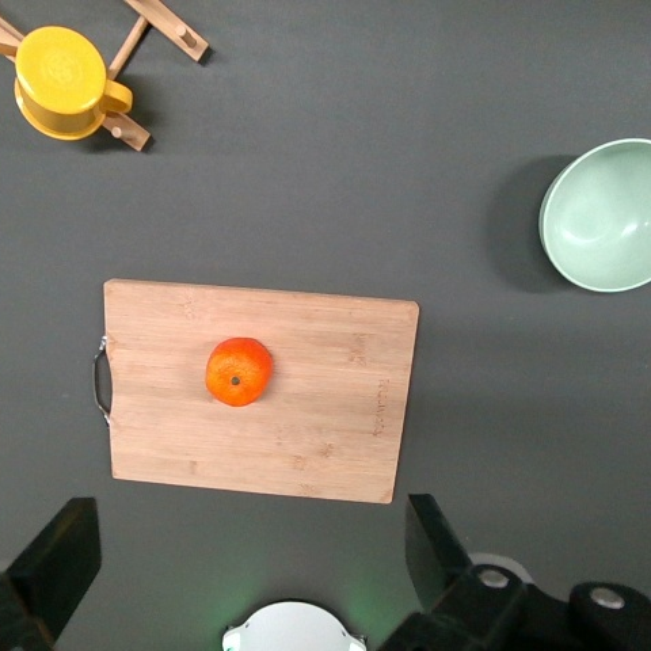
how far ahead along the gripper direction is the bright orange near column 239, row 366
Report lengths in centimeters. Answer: 35.4 centimeters
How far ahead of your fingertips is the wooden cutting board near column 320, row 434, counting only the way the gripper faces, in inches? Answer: 16.4 inches
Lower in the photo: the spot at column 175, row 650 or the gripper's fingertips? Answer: the spot at column 175, row 650
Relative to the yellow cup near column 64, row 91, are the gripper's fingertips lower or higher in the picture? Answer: lower
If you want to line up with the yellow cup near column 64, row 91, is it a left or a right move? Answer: left
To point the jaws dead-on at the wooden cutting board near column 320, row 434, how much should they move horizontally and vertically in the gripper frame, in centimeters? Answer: 4.7 centimeters right, then 9.0 centimeters down
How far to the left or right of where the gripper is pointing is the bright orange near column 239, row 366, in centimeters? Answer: 3.8 centimeters left
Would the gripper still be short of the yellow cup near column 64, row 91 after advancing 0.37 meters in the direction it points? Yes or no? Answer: no
